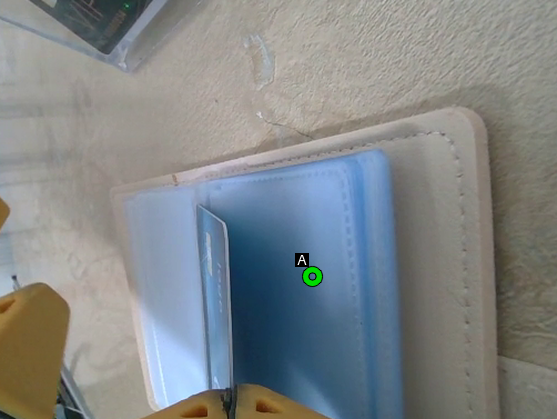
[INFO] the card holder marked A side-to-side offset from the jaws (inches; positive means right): 0.7
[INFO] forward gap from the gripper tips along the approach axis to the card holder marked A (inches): 0.7
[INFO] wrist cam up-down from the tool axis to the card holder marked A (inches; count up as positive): 0.9
